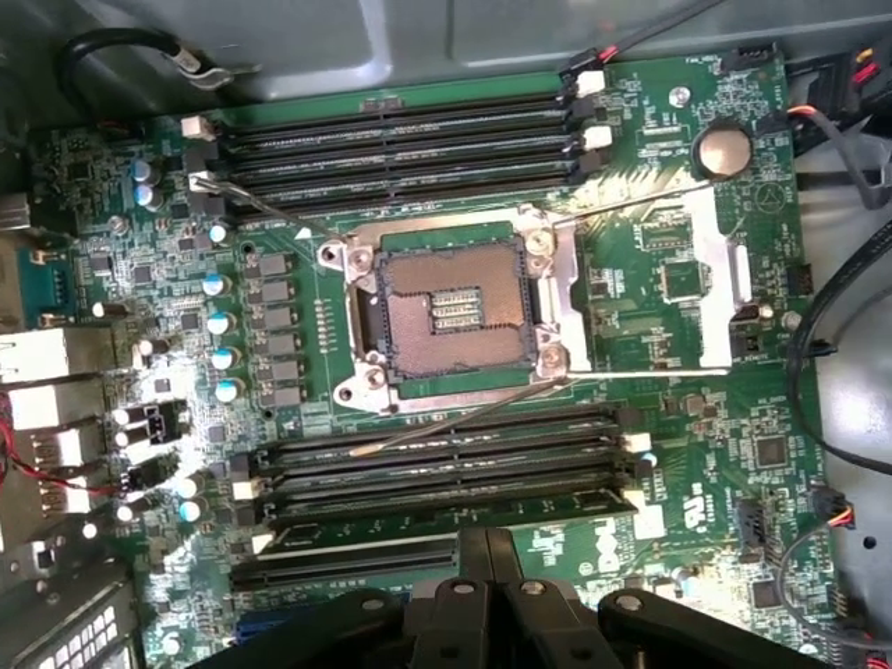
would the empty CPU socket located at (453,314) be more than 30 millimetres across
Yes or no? yes
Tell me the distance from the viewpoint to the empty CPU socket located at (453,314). 218 millimetres
